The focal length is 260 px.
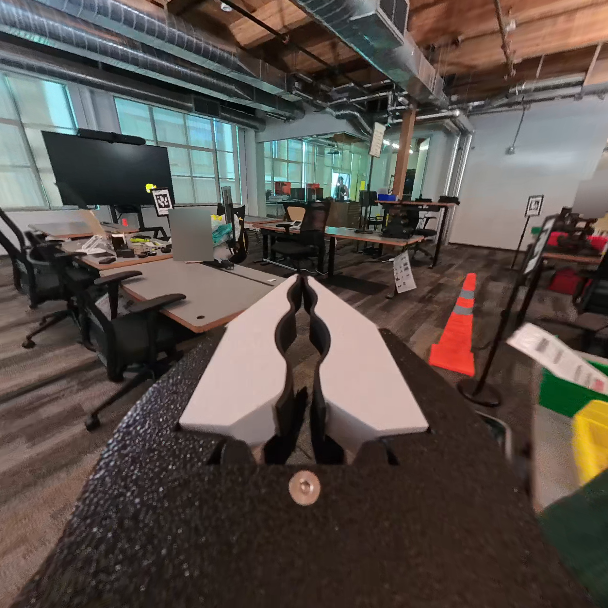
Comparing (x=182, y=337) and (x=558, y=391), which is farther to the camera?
(x=182, y=337)

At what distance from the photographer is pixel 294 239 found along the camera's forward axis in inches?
147.59

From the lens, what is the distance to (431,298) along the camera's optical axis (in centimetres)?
328.2

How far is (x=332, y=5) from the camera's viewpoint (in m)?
2.186

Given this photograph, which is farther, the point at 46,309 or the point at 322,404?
the point at 46,309

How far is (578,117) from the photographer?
4969 millimetres

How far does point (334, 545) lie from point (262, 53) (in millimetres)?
6282

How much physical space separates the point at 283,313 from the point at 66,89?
6.981m

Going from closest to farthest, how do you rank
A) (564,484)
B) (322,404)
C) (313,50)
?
1. (322,404)
2. (564,484)
3. (313,50)

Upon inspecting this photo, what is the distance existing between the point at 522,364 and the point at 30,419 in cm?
327.0

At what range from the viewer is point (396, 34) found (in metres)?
2.535

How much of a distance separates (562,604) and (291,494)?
4.4 centimetres

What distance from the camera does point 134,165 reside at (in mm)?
4363

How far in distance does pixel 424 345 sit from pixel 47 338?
10.464ft

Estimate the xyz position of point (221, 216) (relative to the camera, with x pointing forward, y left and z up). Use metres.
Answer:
(2.616, 0.818, 0.869)

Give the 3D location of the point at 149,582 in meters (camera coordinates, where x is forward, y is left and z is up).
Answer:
(0.039, 0.023, -0.041)

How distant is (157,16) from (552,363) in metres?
4.764

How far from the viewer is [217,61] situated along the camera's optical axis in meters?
3.720

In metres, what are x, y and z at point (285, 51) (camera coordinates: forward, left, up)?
(4.608, 0.323, 4.399)

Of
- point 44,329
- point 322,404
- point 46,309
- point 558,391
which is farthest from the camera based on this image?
point 46,309

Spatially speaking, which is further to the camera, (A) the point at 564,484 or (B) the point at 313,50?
(B) the point at 313,50

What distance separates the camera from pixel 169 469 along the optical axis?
55 mm

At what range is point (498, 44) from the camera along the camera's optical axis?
13.213 ft
